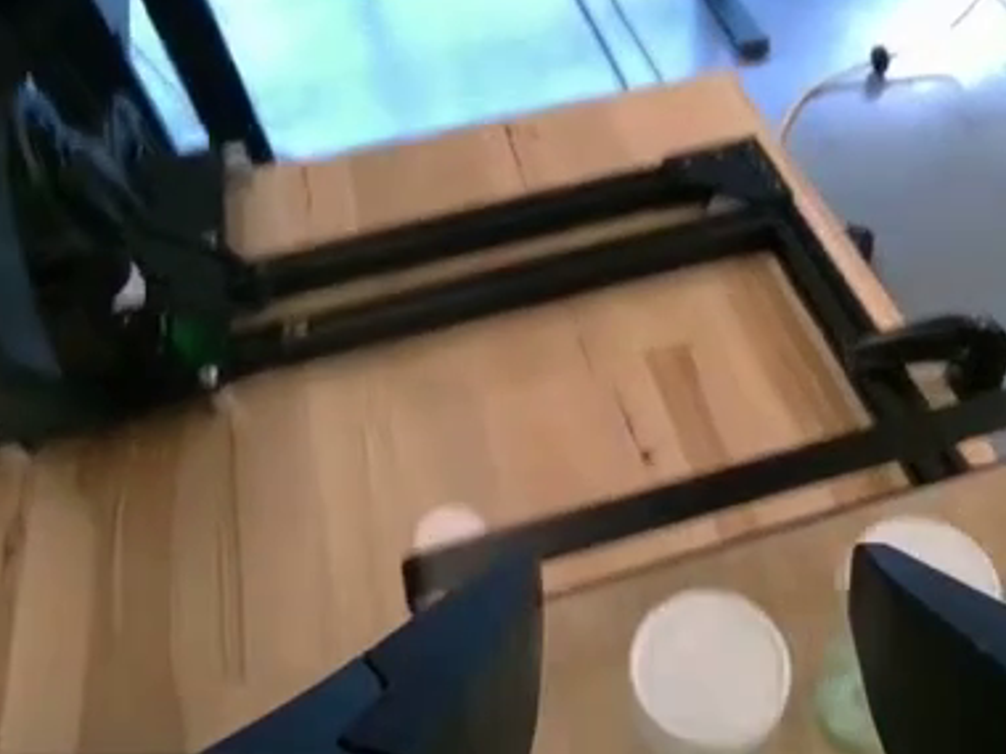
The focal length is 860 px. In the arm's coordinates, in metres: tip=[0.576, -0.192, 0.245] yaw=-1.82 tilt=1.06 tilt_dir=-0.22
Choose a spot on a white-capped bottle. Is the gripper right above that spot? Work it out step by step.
White-capped bottle: at (710, 697)
Spot straight below the gripper: (706, 695)
Error right in the image ≈ 0.001 m
Error up in the image ≈ 0.000 m
Image right, in the arm's axes = (cos(yaw), sin(yaw)) = (cos(-1.82), sin(-1.82)) = (-0.247, -0.969)
Image up, in the arm's axes = (-sin(yaw), cos(yaw)) = (0.969, -0.247)
Move = error right × image right + error up × image up = 0.001 × (-0.247, -0.969) + 0.000 × (0.969, -0.247) = (0.000, -0.001) m
Goal = tip + move = (0.576, -0.192) + (0.000, -0.001) = (0.576, -0.193) m
Length of the move = √(0.000² + (-0.001)²) = 0.001 m
Lined up (within 0.02 m)? 0.001 < 0.02, so yes
